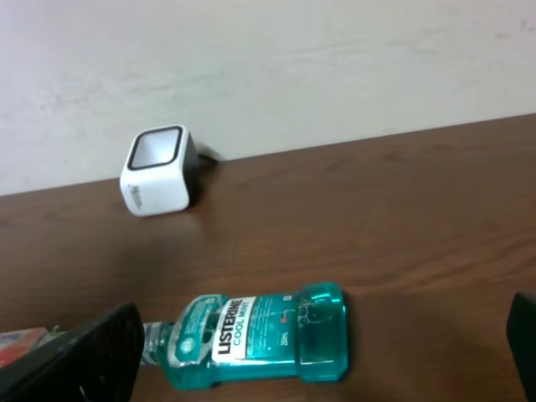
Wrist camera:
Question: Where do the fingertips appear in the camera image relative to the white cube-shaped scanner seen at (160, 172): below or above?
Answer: In the camera image, the fingertips are below the white cube-shaped scanner seen at (160, 172).

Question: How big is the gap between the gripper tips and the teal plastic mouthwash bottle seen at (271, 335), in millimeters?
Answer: That's about 170 mm.

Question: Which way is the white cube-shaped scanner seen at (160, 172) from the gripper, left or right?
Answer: I'd say left.

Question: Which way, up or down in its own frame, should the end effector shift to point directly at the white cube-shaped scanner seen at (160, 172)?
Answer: Move the gripper down.

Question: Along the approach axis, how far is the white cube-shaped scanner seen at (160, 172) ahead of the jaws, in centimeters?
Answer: 36.8 cm forward.

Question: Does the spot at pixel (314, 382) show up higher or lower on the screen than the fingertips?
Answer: In the image, the spot at pixel (314, 382) appears lower than the fingertips.

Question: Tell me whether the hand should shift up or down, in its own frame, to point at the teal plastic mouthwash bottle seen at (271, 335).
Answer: Move the gripper down.

